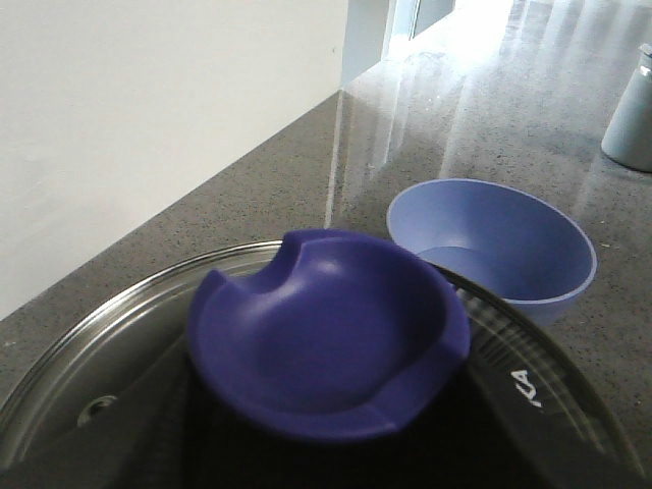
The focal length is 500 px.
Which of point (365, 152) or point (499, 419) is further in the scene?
point (365, 152)

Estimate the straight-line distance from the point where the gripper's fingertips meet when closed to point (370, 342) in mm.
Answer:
12

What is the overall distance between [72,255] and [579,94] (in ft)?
2.594

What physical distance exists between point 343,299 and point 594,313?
358mm

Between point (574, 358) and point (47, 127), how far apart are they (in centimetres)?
39.6

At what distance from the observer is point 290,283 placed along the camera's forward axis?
12.8 centimetres

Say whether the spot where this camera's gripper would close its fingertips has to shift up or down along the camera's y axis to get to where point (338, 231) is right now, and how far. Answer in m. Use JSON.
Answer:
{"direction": "up", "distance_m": 0.031}

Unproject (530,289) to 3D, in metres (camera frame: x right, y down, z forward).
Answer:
(0.167, 0.054, 0.414)

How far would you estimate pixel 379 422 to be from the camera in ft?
0.312

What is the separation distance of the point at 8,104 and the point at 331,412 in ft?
0.954

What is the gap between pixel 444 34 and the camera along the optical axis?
1057 mm

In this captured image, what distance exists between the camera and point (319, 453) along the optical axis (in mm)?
116

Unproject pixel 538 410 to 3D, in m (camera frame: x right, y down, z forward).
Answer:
(0.036, 0.032, 0.086)

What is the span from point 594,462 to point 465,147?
597 mm

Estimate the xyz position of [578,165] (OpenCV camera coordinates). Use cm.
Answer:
(30.9, -7.2, 62.2)

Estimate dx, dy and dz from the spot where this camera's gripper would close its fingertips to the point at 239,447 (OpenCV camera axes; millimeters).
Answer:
(-21, 21, 7)

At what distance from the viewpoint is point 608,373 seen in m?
0.361

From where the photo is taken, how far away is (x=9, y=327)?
339 mm

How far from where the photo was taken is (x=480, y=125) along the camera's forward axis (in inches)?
27.40

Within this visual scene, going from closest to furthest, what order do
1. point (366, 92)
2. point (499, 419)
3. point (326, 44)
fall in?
point (499, 419) → point (326, 44) → point (366, 92)

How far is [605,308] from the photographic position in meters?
0.416

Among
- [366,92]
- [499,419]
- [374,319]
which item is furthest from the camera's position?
[366,92]

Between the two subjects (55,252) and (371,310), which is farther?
(55,252)

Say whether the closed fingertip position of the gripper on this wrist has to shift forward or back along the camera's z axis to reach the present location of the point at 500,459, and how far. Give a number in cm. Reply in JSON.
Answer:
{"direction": "back", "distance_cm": 2.4}

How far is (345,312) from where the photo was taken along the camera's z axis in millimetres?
124

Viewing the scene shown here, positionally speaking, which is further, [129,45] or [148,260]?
[148,260]

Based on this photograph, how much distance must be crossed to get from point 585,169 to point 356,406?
605mm
